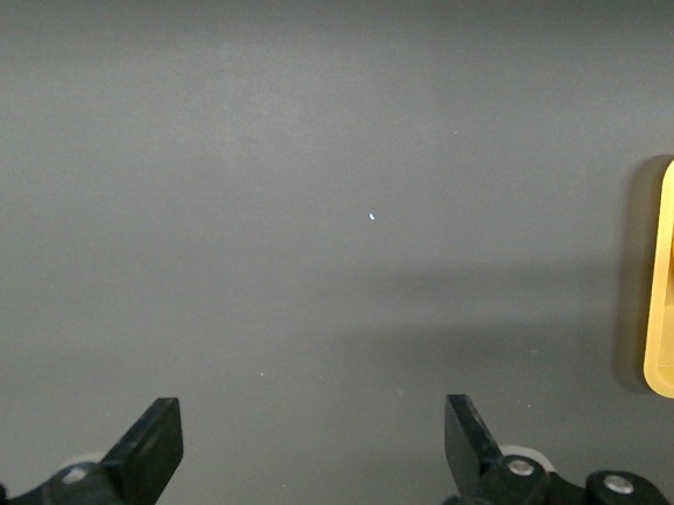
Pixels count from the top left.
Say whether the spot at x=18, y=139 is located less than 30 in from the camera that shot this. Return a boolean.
True
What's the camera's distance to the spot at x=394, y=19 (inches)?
Roughly 17.8 in from the viewpoint.
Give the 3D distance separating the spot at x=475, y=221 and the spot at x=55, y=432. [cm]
Around 55.3 cm, point to point.
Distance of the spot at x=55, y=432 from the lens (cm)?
Somewhere near 54.6 cm.
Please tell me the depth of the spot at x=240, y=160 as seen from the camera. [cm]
Around 48.1 cm.
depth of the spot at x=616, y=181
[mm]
465 mm.
